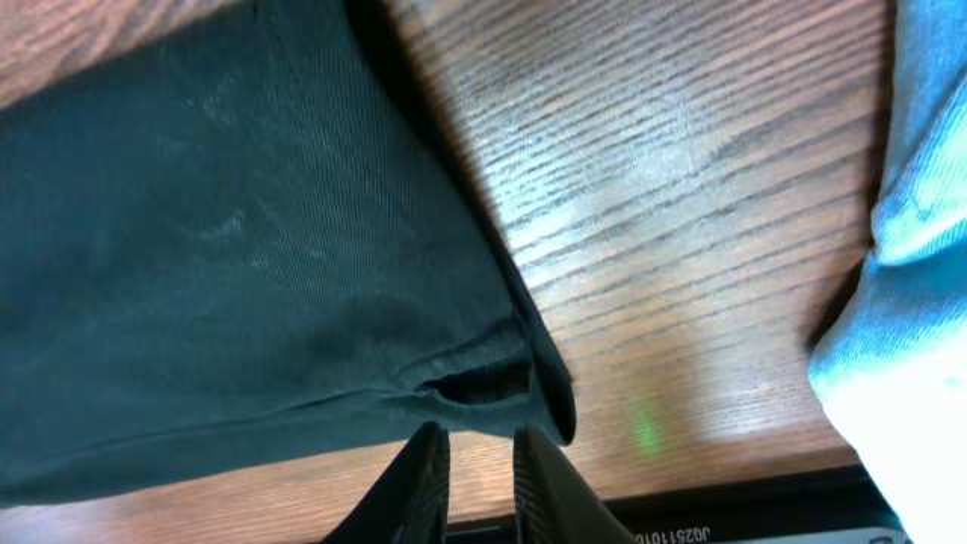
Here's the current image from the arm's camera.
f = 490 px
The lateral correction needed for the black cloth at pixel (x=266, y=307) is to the left.
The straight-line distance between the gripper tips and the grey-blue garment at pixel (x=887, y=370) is 4.9 in.
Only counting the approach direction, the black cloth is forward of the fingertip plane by 2.5 in.
